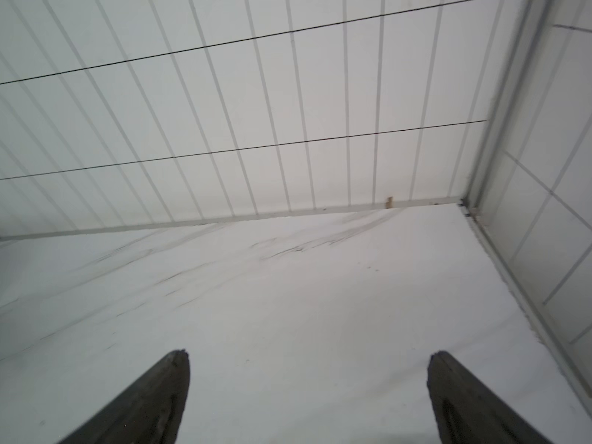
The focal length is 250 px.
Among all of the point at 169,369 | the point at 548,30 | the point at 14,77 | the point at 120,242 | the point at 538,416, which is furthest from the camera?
the point at 120,242

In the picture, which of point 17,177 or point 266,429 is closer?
point 266,429

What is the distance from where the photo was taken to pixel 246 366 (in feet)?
1.071

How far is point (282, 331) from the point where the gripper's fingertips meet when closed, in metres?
0.275

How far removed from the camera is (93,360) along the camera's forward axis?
1.216 feet

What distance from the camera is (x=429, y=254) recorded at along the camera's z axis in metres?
0.399

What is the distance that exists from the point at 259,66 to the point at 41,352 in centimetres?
52.6

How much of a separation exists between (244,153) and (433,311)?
0.406m

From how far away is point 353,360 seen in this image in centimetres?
30.7

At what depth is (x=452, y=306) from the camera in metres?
0.331

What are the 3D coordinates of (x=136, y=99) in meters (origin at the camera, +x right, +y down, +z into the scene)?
(-0.279, -0.201, 0.453)

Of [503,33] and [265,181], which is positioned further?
[265,181]

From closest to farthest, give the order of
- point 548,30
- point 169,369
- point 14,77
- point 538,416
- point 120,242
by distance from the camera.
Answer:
1. point 169,369
2. point 538,416
3. point 548,30
4. point 14,77
5. point 120,242

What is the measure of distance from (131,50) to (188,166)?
19.0 cm

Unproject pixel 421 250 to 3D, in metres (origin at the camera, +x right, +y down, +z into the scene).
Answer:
(0.212, 0.045, 0.407)

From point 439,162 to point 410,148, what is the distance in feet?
0.210

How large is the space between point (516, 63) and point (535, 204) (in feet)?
0.647

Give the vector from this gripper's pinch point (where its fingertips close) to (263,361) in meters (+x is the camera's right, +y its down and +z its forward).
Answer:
(-0.047, 0.119, 0.233)

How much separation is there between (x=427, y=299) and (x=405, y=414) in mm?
143

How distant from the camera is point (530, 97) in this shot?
35.0cm

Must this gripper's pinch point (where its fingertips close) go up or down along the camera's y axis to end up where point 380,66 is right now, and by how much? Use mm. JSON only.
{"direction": "up", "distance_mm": 274}

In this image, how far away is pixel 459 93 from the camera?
38.8 cm

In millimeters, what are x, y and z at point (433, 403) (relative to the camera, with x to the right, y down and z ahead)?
(51, 63, 89)

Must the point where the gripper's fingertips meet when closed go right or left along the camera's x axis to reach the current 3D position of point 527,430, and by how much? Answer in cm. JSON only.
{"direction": "right", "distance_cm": 4.6}

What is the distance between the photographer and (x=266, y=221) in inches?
21.02

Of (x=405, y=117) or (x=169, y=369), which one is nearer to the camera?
(x=169, y=369)

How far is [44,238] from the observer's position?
626mm
